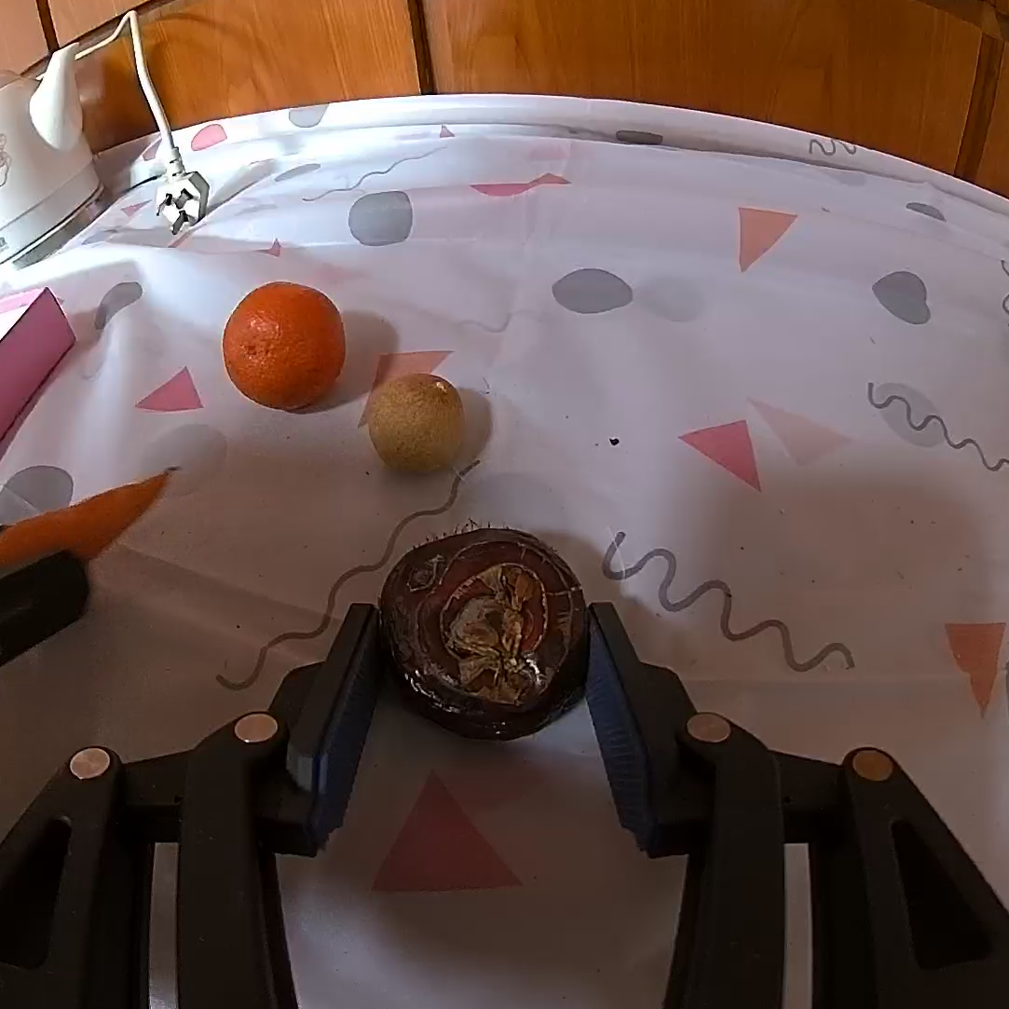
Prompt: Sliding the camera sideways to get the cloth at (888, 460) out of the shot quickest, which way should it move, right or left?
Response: left

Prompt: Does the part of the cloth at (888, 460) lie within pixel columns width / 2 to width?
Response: yes

